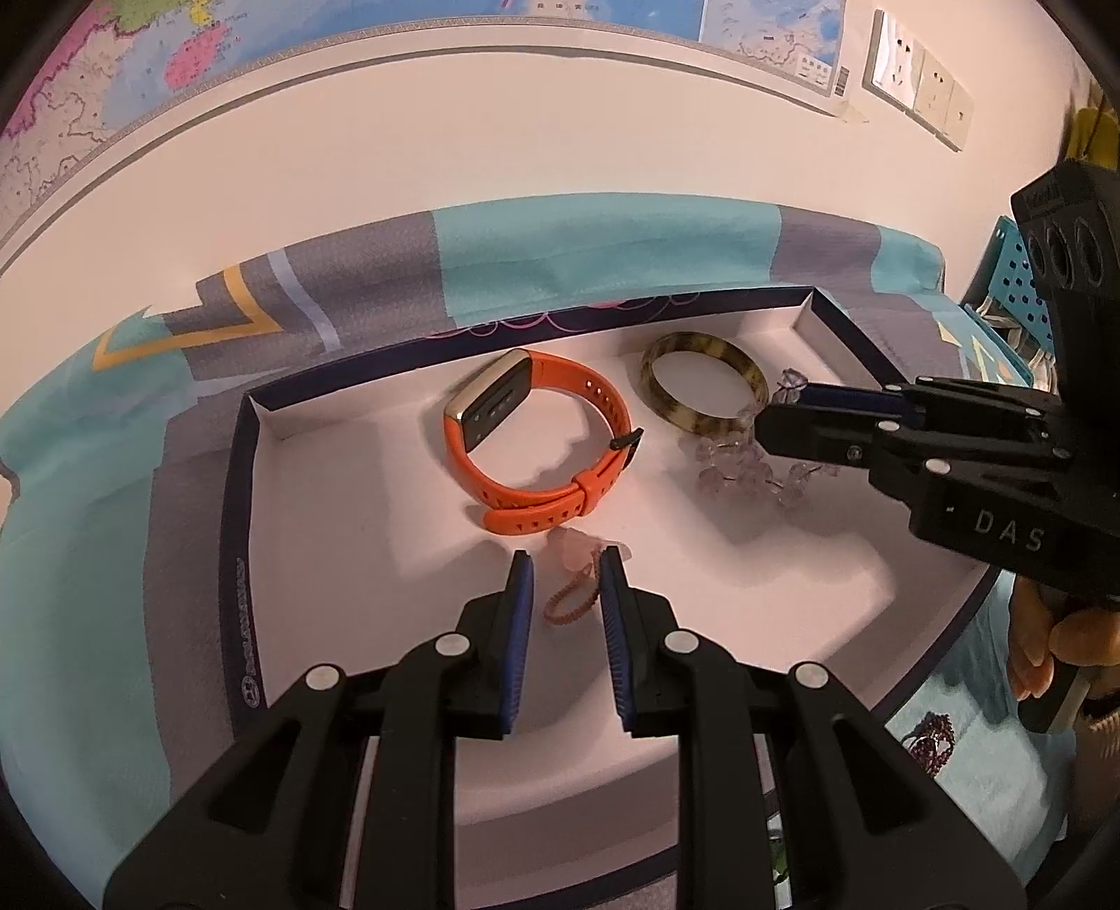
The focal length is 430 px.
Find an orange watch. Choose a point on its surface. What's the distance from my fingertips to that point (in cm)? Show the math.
Where the fingertips would meet: at (562, 564), depth: about 13.1 cm
Orange watch: at (472, 415), depth: about 14.8 cm
Forward = object depth - fingertip depth = 14.8 - 13.1 = 1.7 cm
Right of the fingertips: about -3.1 cm
Down from the fingertips: about -4.8 cm
Total distance = sqrt(forward^2 + right^2 + down^2) = sqrt(1.7^2 + (-3.1)^2 + (-4.8)^2) = 6.0 cm
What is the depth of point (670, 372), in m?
0.194
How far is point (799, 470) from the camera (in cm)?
15.6
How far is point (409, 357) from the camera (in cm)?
15.8
